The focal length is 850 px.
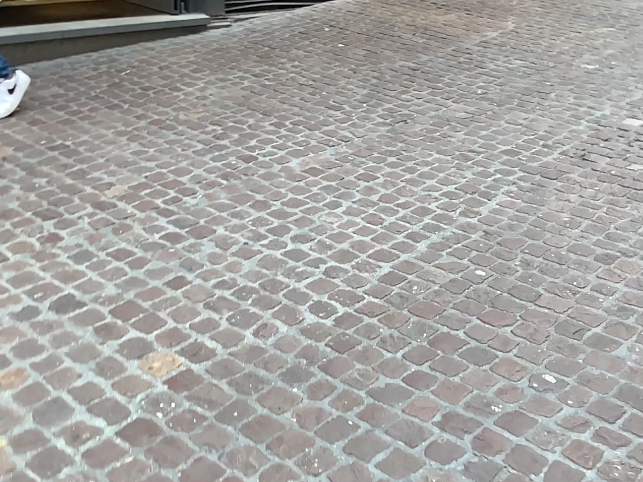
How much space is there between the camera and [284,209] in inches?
136

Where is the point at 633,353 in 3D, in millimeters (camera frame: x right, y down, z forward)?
(926, 334, 2486)

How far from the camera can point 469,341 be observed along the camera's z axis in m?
2.57

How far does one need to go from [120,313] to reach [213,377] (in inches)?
19.1

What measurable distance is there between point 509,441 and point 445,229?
129 centimetres

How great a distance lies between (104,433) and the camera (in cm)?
220

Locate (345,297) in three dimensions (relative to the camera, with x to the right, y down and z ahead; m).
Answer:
(0.08, 0.19, 2.82)

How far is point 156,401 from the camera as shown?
7.60ft

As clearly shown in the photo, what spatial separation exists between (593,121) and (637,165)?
2.11 feet

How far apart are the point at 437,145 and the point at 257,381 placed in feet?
6.84

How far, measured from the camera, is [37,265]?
3.04 metres

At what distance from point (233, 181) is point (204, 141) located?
0.53 metres

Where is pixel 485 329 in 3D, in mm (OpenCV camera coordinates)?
(511, 276, 2631)

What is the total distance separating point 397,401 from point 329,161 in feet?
6.02

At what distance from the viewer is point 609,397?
229 centimetres

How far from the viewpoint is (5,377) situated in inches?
95.8

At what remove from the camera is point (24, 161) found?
3.93 m

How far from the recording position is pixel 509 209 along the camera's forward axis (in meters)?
3.47
